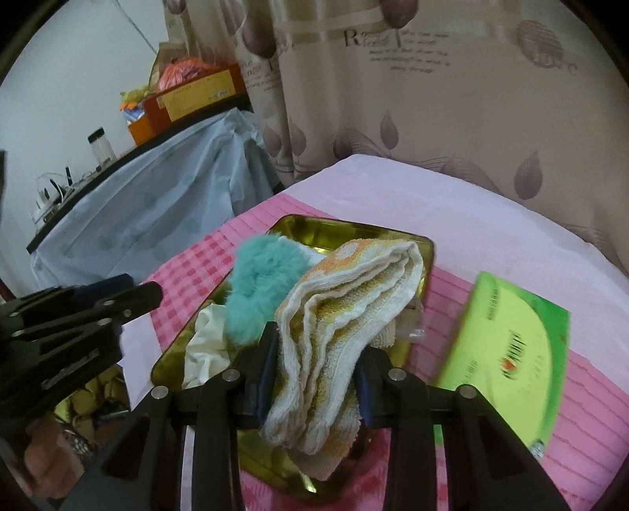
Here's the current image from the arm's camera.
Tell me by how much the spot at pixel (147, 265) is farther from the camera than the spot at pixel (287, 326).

around 57.3 centimetres

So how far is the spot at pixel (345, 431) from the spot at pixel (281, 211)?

around 35.4 centimetres

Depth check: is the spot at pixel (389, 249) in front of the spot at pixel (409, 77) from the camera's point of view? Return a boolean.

true

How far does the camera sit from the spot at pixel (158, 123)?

around 53.5 centimetres

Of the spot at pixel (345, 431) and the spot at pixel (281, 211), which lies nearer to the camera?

the spot at pixel (345, 431)

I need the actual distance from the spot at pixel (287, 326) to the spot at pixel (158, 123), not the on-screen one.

around 79.0 centimetres

